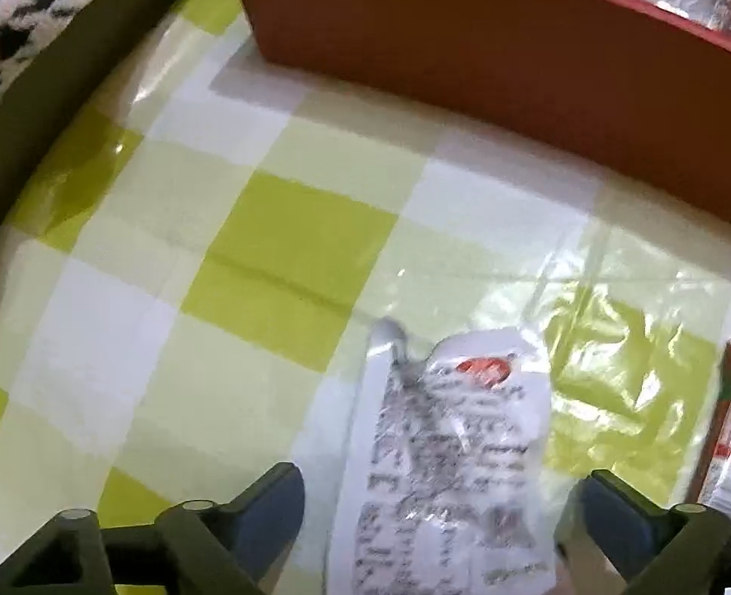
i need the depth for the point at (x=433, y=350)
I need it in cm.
About 16.6 cm.
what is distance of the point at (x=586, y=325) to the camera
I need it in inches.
Approximately 6.4 in.
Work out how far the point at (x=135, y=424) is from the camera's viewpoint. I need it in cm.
It's about 17.2 cm away.
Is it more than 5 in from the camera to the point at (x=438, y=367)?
yep
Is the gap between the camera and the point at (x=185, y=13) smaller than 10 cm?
nope
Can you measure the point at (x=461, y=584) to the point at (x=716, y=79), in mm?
153 mm
